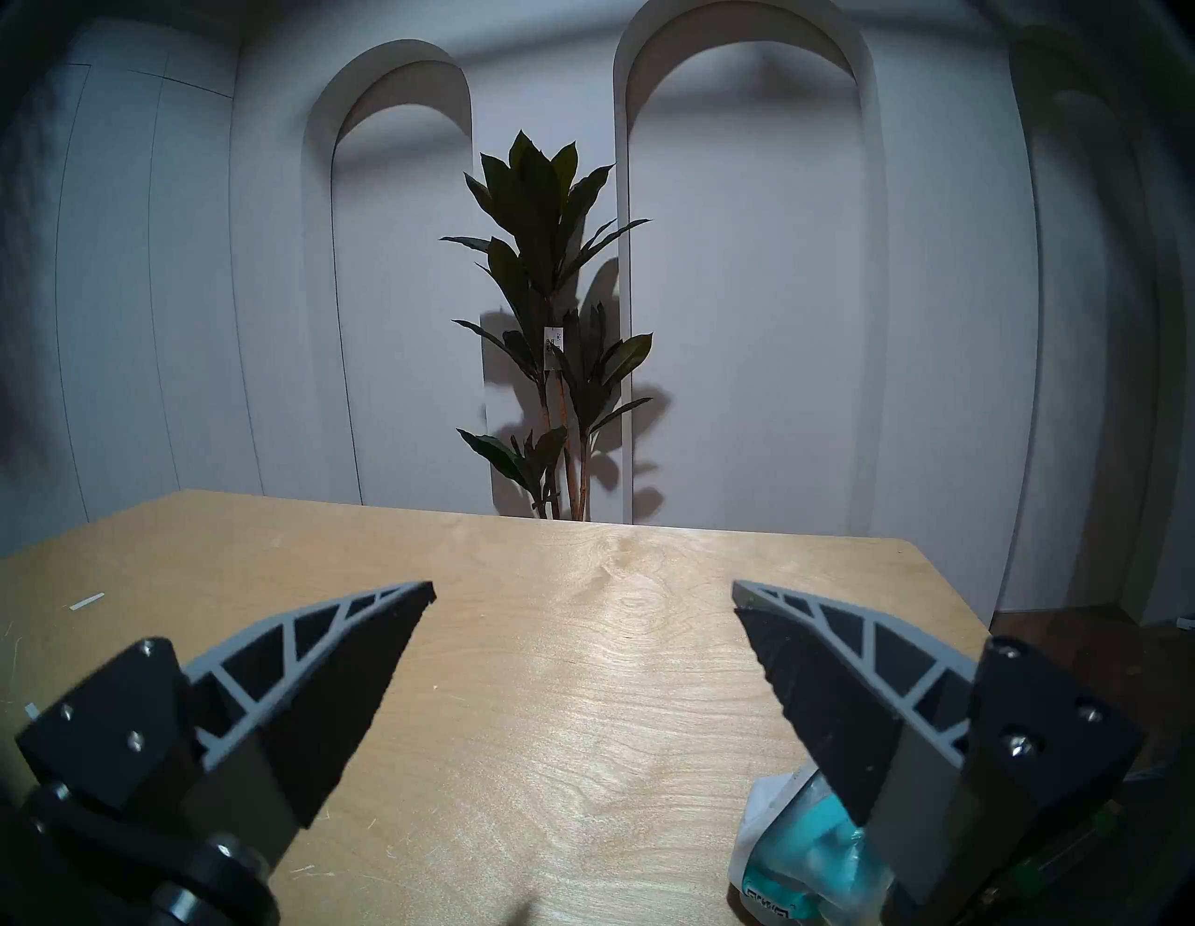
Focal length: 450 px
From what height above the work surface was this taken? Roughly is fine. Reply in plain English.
It's 22cm up.
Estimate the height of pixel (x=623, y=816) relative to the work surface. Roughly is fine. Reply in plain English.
Its height is 0cm.
